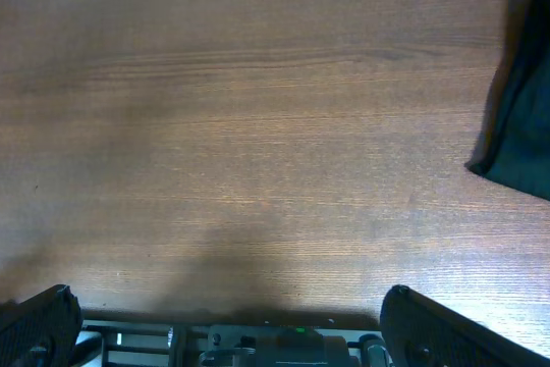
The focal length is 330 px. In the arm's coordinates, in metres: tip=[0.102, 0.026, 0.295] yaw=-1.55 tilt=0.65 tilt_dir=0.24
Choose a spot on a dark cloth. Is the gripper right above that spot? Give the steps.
Dark cloth: at (517, 164)
Spot straight below the gripper: (272, 262)
Gap right in the picture: about 0.258 m
Gap up in the picture: about 0.103 m
Picture right, in the arm's axes = (cos(yaw), sin(yaw)) = (cos(-1.55), sin(-1.55)) = (0.021, -1.000)
Picture up, in the arm's axes = (-sin(yaw), cos(yaw)) = (1.000, 0.021)
Move = gap right * picture right + gap up * picture up = 0.258 * (0.021, -1.000) + 0.103 * (1.000, 0.021) = (0.108, -0.256) m
Target = tip + move = (0.102, 0.026) + (0.108, -0.256) = (0.210, -0.230) m
Distance to move = sqrt(0.108^2 + (-0.256)^2) = 0.278 m
Lined up (within 0.02 m)? 0.278 >= 0.02, so no
